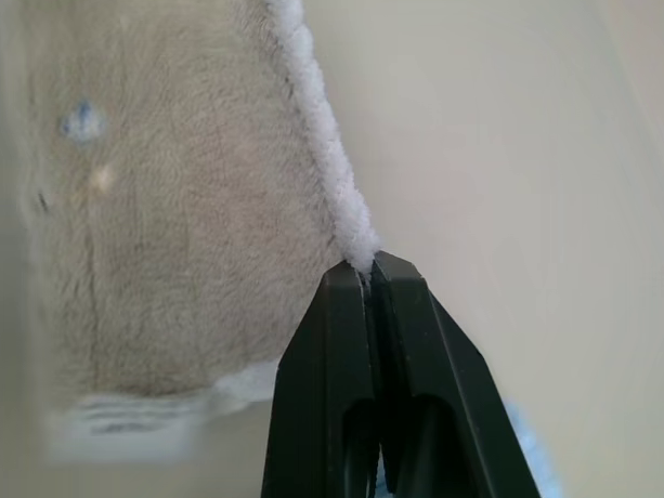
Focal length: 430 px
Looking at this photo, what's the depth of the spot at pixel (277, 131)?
about 10.7 centimeters
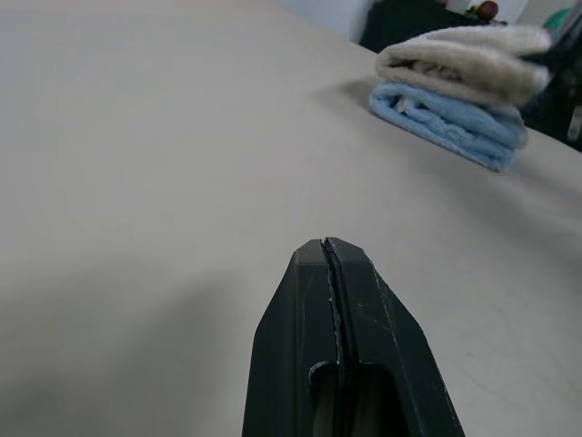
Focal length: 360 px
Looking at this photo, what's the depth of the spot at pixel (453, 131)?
about 37.0 centimeters
